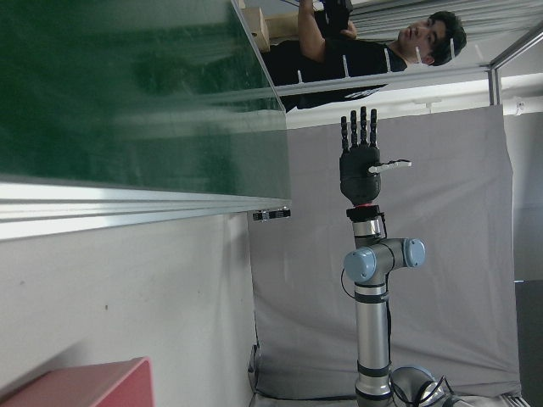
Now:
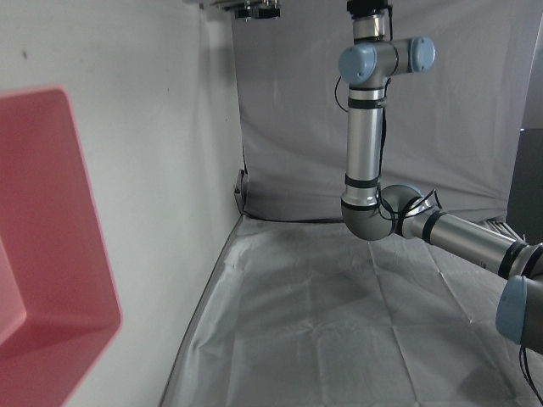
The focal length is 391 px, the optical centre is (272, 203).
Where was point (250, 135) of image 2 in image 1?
[262, 309]
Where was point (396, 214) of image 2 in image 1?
[411, 404]
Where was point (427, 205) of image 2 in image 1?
[439, 391]
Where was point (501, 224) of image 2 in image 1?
[518, 399]
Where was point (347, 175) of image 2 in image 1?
[359, 363]
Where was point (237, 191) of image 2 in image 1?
[250, 369]
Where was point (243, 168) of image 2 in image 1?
[256, 342]
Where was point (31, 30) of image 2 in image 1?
[112, 284]
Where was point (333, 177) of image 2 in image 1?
[344, 351]
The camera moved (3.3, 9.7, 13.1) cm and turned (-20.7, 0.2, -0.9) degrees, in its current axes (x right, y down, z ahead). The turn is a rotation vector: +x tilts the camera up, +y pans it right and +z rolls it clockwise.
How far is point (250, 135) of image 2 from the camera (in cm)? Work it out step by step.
Same point in image 1: (262, 309)
Lens distortion: small
With the camera's turn undone = (262, 309) rotated by (20.7, -0.2, 0.9) degrees = (260, 165)
Disparity in y = 165 − 135 = 30 px
Pixels from centre = 165 − 203 = -38 px
Depth = (focal length × move down − pixels from centre × move ahead) / disparity = (391 × 9.7 − (-38) × 13.1) / 30 = (3792.7 − (-497.8)) / 30 = 4290.5 / 30 = 143.0 cm
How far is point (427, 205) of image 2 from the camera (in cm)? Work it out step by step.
Same point in image 1: (439, 391)
Lens distortion: small
With the camera's turn undone = (439, 391) rotated by (20.7, -0.2, 0.9) degrees = (420, 239)
Disparity in y = 239 − 205 = 34 px
Pixels from centre = 239 − 203 = 36 px
Depth = (focal length × move down − pixels from centre × move ahead) / disparity = (391 × 9.7 − 36 × 13.1) / 34 = (3792.7 − 471.6) / 34 = 3321.1 / 34 = 97.7 cm
